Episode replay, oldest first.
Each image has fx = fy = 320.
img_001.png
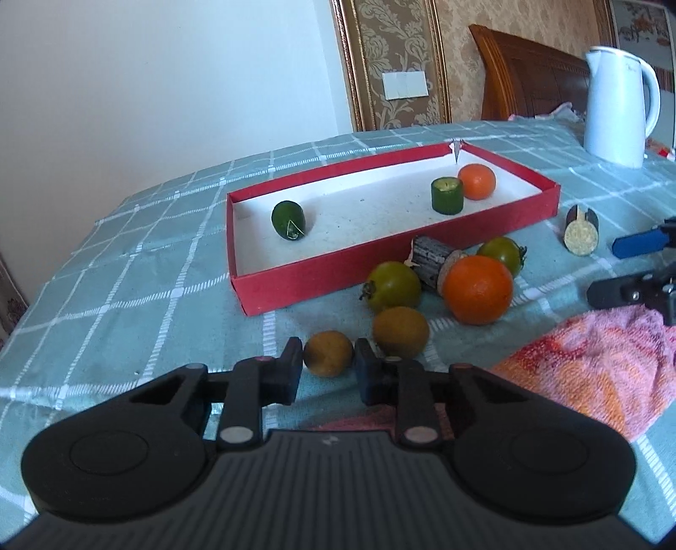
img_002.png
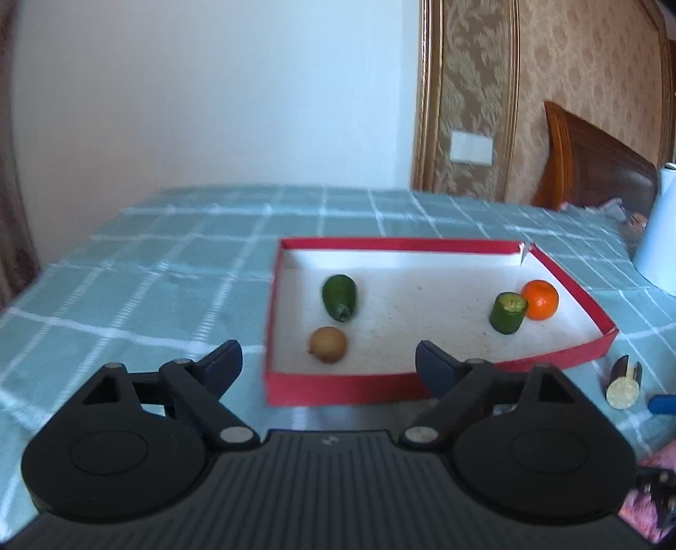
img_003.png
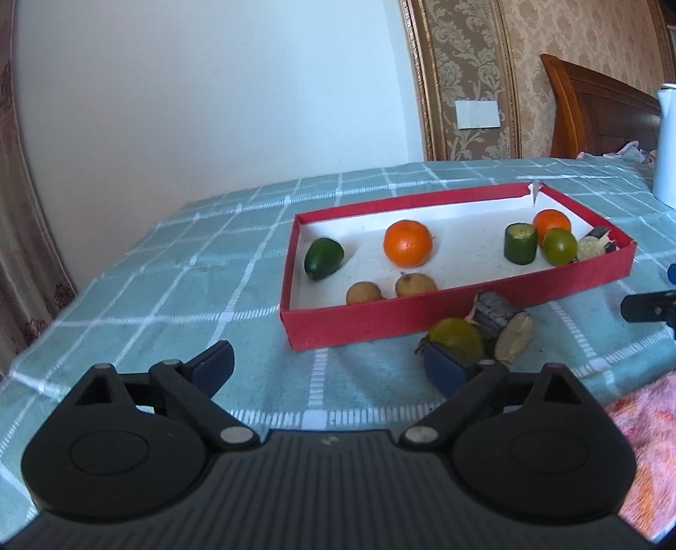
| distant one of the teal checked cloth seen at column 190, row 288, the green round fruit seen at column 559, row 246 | the teal checked cloth |
